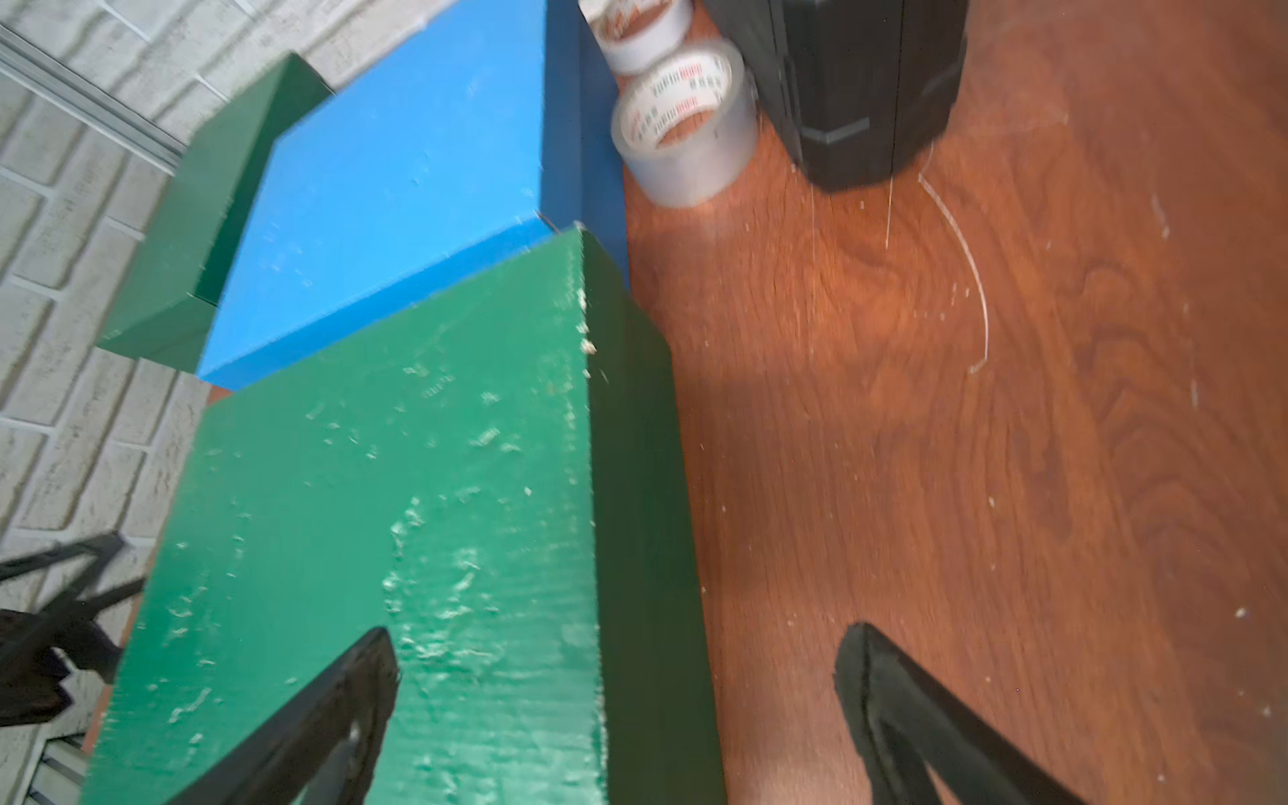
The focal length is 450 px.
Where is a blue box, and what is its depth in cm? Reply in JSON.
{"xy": [436, 172], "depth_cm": 27.4}
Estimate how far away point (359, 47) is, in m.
0.568
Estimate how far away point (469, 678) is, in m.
0.158
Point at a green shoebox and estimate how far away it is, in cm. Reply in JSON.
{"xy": [168, 300], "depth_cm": 45.4}
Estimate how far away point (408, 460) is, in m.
0.206
